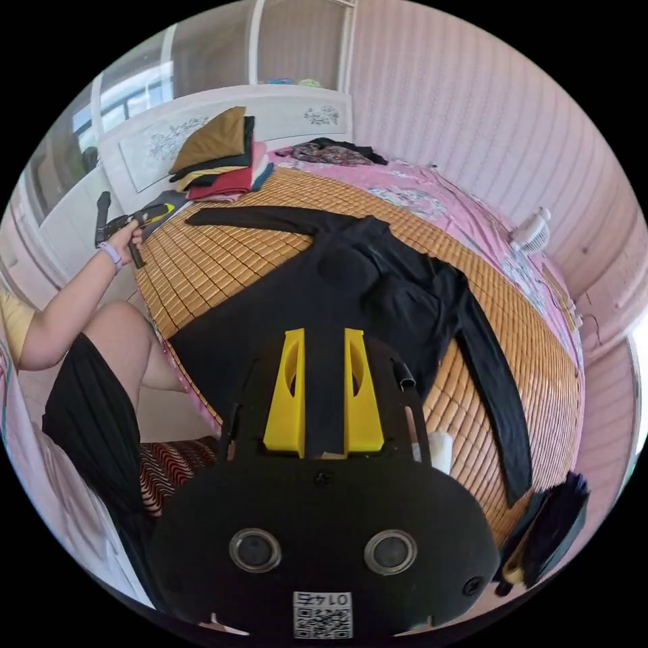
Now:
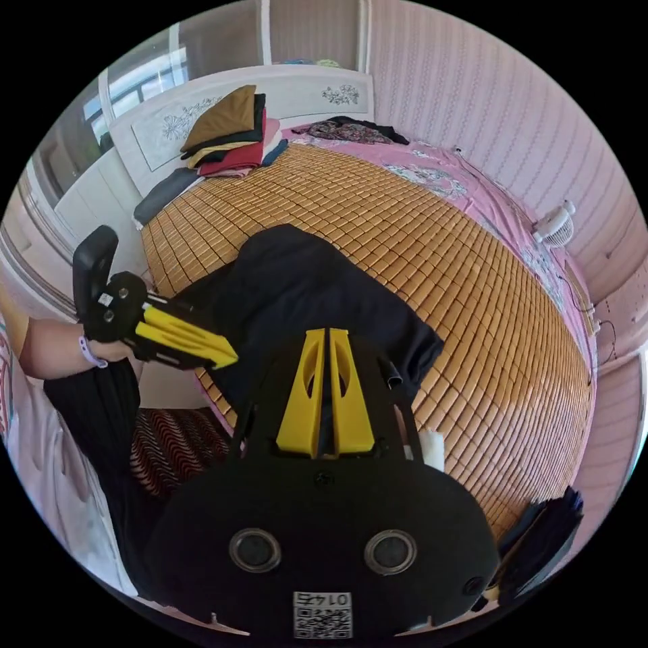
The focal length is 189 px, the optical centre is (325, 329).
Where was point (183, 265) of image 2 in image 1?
[181, 297]
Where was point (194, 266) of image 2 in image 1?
[194, 299]
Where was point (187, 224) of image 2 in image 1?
[181, 252]
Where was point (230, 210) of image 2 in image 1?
[225, 239]
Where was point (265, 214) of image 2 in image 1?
[261, 243]
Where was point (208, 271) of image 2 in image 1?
[210, 304]
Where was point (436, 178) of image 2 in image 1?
[417, 199]
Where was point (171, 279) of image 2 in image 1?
[170, 312]
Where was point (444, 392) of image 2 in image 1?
[444, 404]
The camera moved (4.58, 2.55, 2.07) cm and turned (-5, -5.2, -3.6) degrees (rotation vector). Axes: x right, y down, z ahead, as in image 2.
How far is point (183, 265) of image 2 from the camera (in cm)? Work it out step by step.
Match in image 1: (181, 297)
Lens distortion: too large to triangulate
Estimated depth ~ 37.8 cm
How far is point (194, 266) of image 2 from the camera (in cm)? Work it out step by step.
Match in image 1: (194, 299)
Lens distortion: too large to triangulate
Estimated depth ~ 37.6 cm
